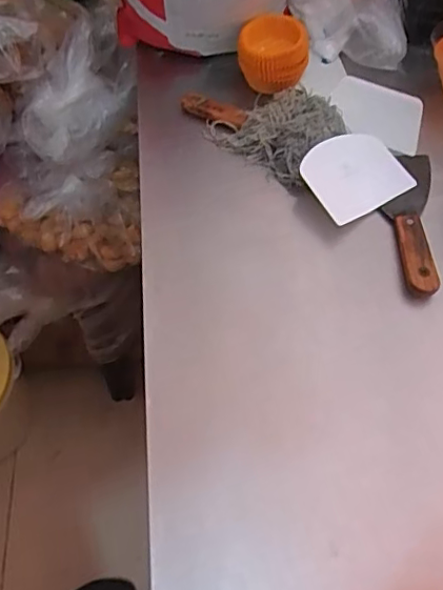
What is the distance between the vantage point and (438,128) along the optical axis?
71.0cm

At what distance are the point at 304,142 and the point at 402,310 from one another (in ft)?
0.702

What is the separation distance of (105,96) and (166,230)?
1.066 ft

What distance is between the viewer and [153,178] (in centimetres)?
68.1

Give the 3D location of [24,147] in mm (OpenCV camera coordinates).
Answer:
(-306, -230, 923)

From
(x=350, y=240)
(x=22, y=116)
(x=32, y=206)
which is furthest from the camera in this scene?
(x=32, y=206)

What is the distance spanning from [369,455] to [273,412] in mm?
96

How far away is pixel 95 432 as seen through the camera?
53.51 inches

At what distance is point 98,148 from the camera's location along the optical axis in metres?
0.896

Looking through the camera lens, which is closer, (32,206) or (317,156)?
(317,156)

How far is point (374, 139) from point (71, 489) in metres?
1.065

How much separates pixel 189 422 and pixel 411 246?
11.32 inches

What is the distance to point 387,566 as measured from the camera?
49.2 cm

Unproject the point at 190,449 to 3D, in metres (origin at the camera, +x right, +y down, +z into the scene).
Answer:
(-0.027, 0.140, 0.558)

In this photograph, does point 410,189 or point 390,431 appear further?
point 410,189

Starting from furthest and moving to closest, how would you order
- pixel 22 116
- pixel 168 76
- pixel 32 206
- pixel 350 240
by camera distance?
pixel 32 206
pixel 22 116
pixel 168 76
pixel 350 240

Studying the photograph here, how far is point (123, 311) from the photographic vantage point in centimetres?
104.6

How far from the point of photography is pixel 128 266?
98.8cm

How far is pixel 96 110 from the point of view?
863 mm

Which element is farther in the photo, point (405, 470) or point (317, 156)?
point (317, 156)

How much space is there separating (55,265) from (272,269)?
1.684 ft

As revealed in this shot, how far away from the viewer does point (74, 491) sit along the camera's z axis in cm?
138.2

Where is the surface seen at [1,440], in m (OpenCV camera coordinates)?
(-0.482, 0.316, 1.364)
